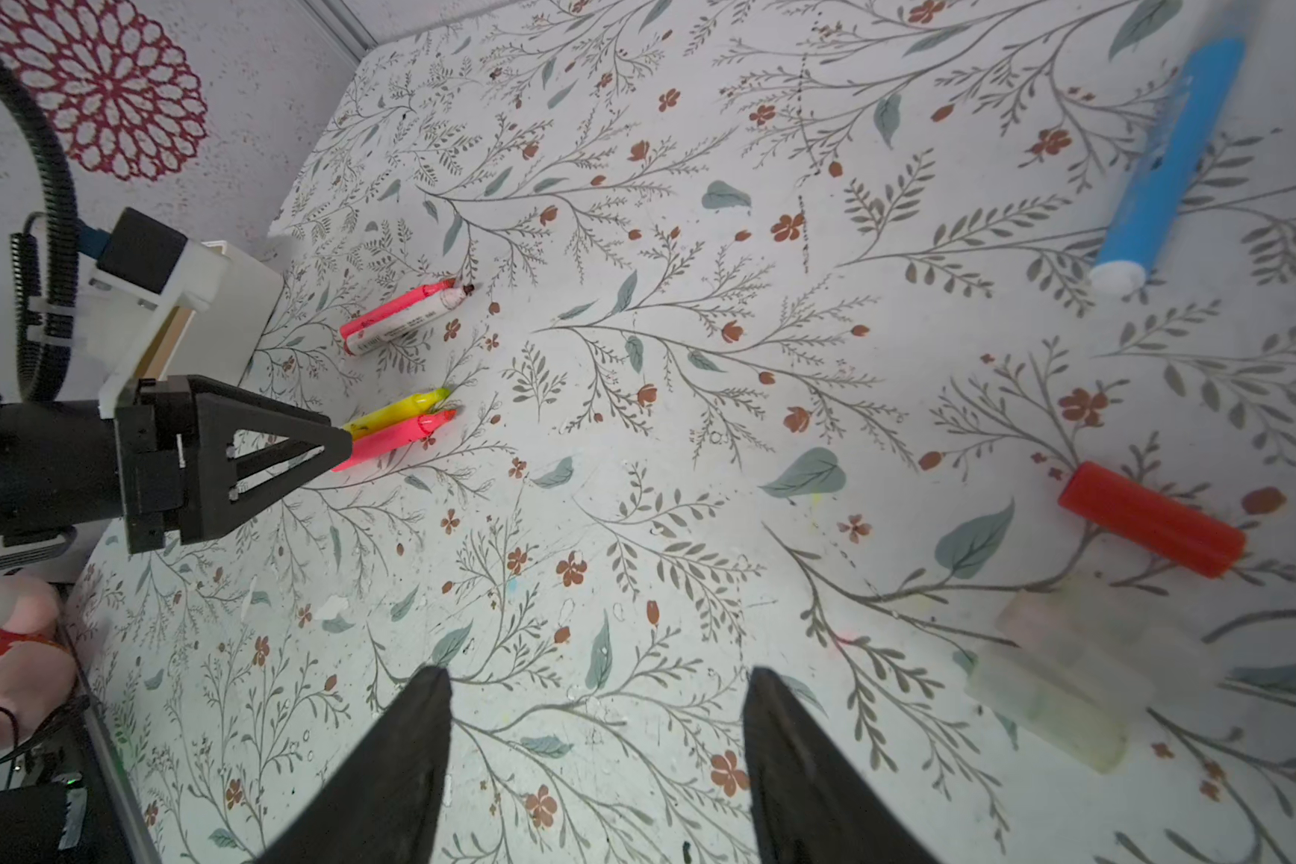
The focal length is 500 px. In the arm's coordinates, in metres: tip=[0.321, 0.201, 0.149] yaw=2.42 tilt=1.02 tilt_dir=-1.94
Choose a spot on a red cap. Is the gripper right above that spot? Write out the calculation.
Red cap: at (1151, 520)
Where the gripper would land: (757, 684)
Offset right in the picture ≈ 0.128 m
Offset up in the picture ≈ 0.042 m
Picture right, in the arm's axes = (cos(yaw), sin(yaw)) = (cos(2.42), sin(2.42)) = (-0.751, 0.661)
Picture up, in the arm's axes = (-sin(yaw), cos(yaw)) = (-0.661, -0.751)
Move = offset right × picture right + offset up × picture up = 0.128 × (-0.751, 0.661) + 0.042 × (-0.661, -0.751) = (-0.124, 0.053) m
Target = tip + move = (0.321, 0.201) + (-0.124, 0.053) = (0.197, 0.254) m
Distance to move = √((-0.124)² + 0.053²) = 0.135 m
Lined up (within 0.02 m)? 0.135 ≥ 0.02, so no
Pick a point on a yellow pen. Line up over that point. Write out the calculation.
Yellow pen: at (415, 405)
Where the gripper would land: (757, 684)
Offset right in the picture ≈ -0.204 m
Offset up in the picture ≈ 0.159 m
Picture right, in the arm's axes = (cos(yaw), sin(yaw)) = (cos(2.42), sin(2.42)) = (-0.751, 0.661)
Picture up, in the arm's axes = (-sin(yaw), cos(yaw)) = (-0.661, -0.751)
Move = offset right × picture right + offset up × picture up = -0.204 × (-0.751, 0.661) + 0.159 × (-0.661, -0.751) = (0.048, -0.254) m
Target = tip + move = (0.321, 0.201) + (0.048, -0.254) = (0.369, -0.053) m
Distance to move = √(0.048² + (-0.254)²) = 0.258 m
Lined up to begin with (within 0.02 m)? 0.258 ≥ 0.02, so no
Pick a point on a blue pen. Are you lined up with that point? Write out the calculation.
Blue pen: at (1181, 131)
Where the gripper would land: (757, 684)
Offset right in the picture ≈ 0.182 m
Offset up in the picture ≈ 0.170 m
Picture right, in the arm's axes = (cos(yaw), sin(yaw)) = (cos(2.42), sin(2.42)) = (-0.751, 0.661)
Picture up, in the arm's axes = (-sin(yaw), cos(yaw)) = (-0.661, -0.751)
Move = offset right × picture right + offset up × picture up = 0.182 × (-0.751, 0.661) + 0.170 × (-0.661, -0.751) = (-0.249, -0.007) m
Target = tip + move = (0.321, 0.201) + (-0.249, -0.007) = (0.072, 0.194) m
Distance to move = √((-0.249)² + (-0.007)²) = 0.249 m
Lined up (within 0.02 m)? 0.249 ≥ 0.02, so no
